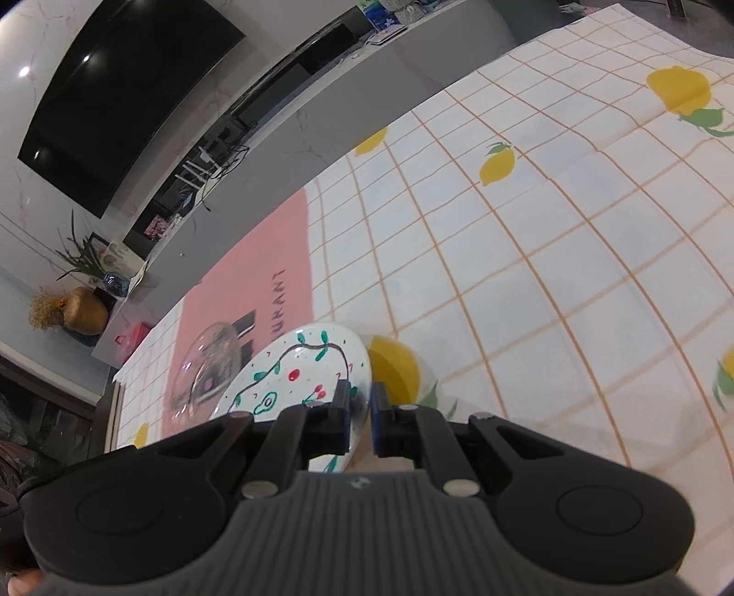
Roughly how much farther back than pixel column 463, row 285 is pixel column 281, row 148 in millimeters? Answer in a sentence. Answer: From the camera, pixel column 281, row 148 is more distant than pixel column 463, row 285 by 1079 millimeters.
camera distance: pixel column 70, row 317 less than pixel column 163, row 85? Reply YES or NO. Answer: NO
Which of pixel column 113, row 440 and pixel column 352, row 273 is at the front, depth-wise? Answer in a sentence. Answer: Comparing pixel column 113, row 440 with pixel column 352, row 273, the nearer to the camera is pixel column 352, row 273.
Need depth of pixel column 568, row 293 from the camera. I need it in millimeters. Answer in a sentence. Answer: Looking through the camera, pixel column 568, row 293 is about 169 millimeters away.
